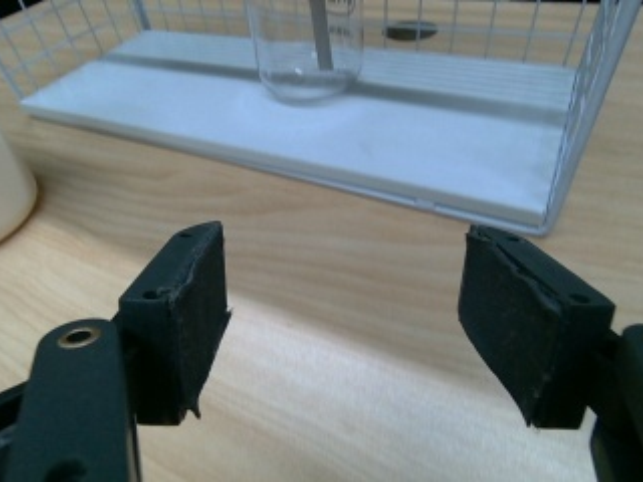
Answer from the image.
Q1. Which one is deeper in the image, pixel (515, 177) or pixel (330, 418)?
Options: pixel (330, 418) | pixel (515, 177)
A1. pixel (515, 177)

Q2. Quick one: depth of pixel (561, 300)?
Options: 1.8 centimetres | 3.6 centimetres | 0.9 centimetres | 7.1 centimetres
A2. 7.1 centimetres

Q3. What's the z-distance of pixel (497, 103) from the camera?
Options: 26.9 centimetres | 13.4 centimetres
A3. 26.9 centimetres

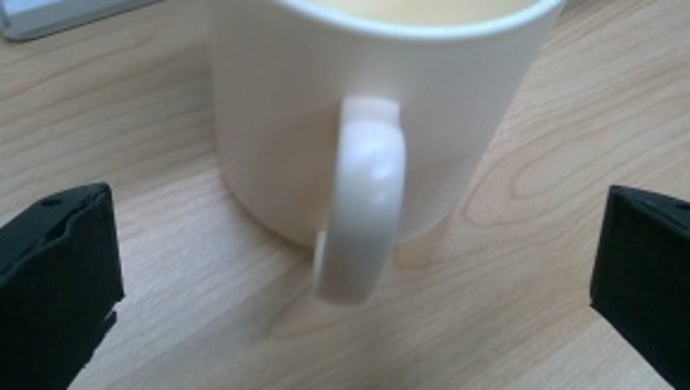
Q4. Which one is deeper in the image, pixel (51, 79) or pixel (65, 272)?
Options: pixel (65, 272) | pixel (51, 79)
A4. pixel (51, 79)

Q5. Quick one: depth of pixel (679, 343)?
Options: 7.9 centimetres | 32.7 centimetres | 66.4 centimetres | 16.1 centimetres
A5. 7.9 centimetres

Q6. What's the z-distance of pixel (298, 322) from the camera?
Options: 15.2 centimetres | 22.6 centimetres
A6. 15.2 centimetres

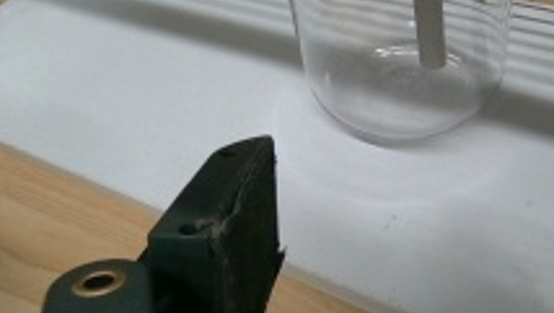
Q7. Which one is deeper in the image, pixel (531, 151) or pixel (467, 34)?
Options: pixel (467, 34) | pixel (531, 151)
A7. pixel (531, 151)

Q8. Quick one: depth of pixel (128, 203)?
Options: 40.8 centimetres | 77.1 centimetres | 21.6 centimetres
A8. 21.6 centimetres

Q9. What's the z-distance of pixel (368, 128) from the camera?
Options: 40.6 centimetres | 18.7 centimetres
A9. 18.7 centimetres

